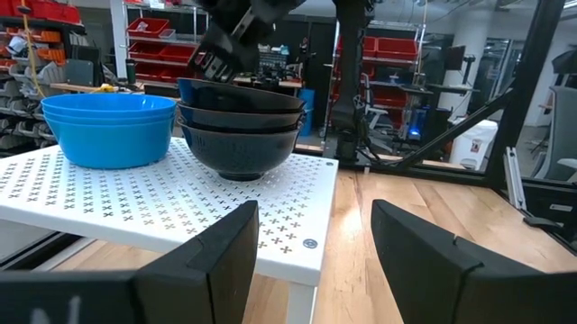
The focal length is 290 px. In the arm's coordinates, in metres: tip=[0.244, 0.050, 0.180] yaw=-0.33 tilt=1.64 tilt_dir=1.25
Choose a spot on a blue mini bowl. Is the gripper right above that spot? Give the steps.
Blue mini bowl: at (63, 118)
Spot straight below the gripper: below the image
Gap right in the image: about -0.210 m
Gap up in the image: about 0.153 m
Image right, in the arm's axes = (cos(yaw), sin(yaw)) = (cos(-0.33), sin(-0.33)) = (0.946, -0.324)
Image up, in the arm's axes = (-sin(yaw), cos(yaw)) = (0.324, 0.946)
Move = gap right * image right + gap up * image up = -0.210 * (0.946, -0.324) + 0.153 * (0.324, 0.946) = (-0.149, 0.213) m
New position = tip + move = (0.244, 0.050) + (-0.149, 0.213) = (0.095, 0.263) m
Length of the move = sqrt((-0.149)^2 + 0.213^2) = 0.260 m
Lined up (within 0.02 m)? 0.260 >= 0.02, so no
